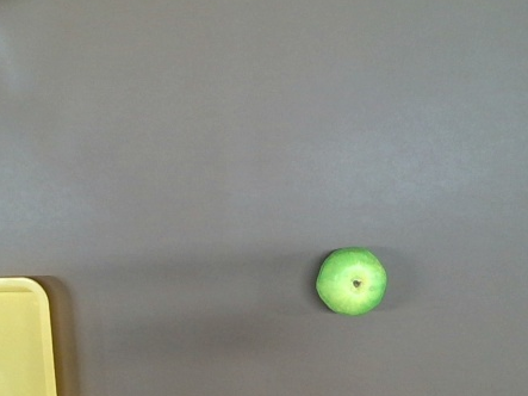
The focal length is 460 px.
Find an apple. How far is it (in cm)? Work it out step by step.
Location: (351, 283)
Edges: (327, 305), (376, 257)
Size in pixels = √((376 − 327)² + (305 − 257)²) = 69 px
Physical size ≈ 7.6 cm
Depth = focal length × physical size ÷ size in pixels = 460 × 7.6 ÷ 69 = 50.7 cm
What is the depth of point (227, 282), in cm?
58.9
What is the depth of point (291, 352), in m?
0.58
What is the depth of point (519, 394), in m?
0.54
